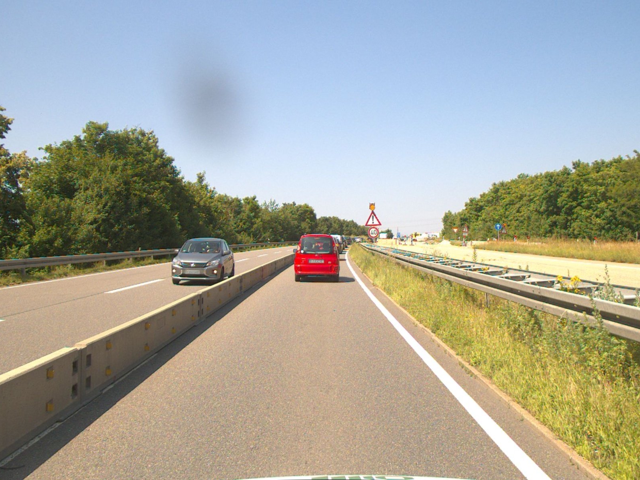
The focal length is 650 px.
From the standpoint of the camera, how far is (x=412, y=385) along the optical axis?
6.78 metres

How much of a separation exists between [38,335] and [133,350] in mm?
3395

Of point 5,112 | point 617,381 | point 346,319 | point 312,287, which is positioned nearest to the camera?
point 617,381

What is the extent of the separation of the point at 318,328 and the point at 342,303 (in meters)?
4.51

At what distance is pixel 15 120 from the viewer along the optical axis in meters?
33.0

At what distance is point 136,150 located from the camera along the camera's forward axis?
45652 mm

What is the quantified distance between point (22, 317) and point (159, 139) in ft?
125

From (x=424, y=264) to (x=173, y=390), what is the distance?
1203 centimetres

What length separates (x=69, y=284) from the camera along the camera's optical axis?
21351 millimetres

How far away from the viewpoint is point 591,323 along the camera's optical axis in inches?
257

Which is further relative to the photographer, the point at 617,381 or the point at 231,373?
the point at 231,373

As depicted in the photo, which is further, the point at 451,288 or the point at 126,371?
the point at 451,288

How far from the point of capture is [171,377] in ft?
23.7

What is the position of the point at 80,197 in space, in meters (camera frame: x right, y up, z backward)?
(-14.30, 2.45, -38.74)

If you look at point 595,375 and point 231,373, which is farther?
point 231,373

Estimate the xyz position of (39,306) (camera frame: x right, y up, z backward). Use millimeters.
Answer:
(-6259, -1404, -14482)

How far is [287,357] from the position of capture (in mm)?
8346

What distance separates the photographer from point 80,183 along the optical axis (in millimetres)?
39167

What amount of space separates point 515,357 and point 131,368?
4314 millimetres

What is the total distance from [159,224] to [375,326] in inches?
1391

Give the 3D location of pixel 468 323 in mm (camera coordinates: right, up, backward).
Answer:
(2319, -1242, -10059)

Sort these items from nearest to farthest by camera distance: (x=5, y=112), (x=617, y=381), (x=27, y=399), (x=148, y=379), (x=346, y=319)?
(x=27, y=399) → (x=617, y=381) → (x=148, y=379) → (x=346, y=319) → (x=5, y=112)

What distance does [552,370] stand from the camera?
19.8 ft
